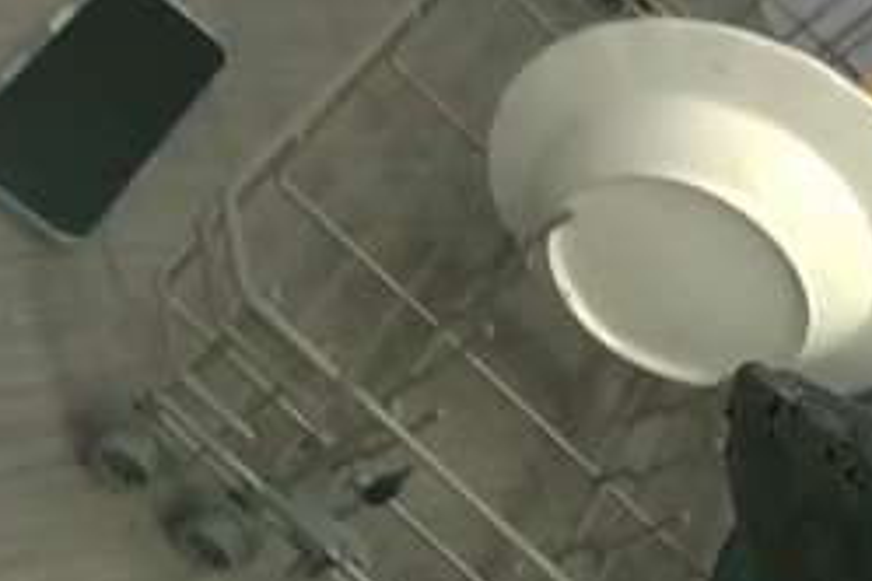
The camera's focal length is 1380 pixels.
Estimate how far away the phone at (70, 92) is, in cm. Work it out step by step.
True span ≈ 6.9 cm
Opposite edges: (26, 57), (149, 155)
Apparent span = √((149 - 26)² + (155 - 57)²) = 157 px
Distance from the camera = focal length × true span / apparent span = 1380 × 6.9 / 157 = 60.6 cm
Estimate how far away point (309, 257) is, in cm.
64.6
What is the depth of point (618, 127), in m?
0.551
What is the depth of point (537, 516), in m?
0.646
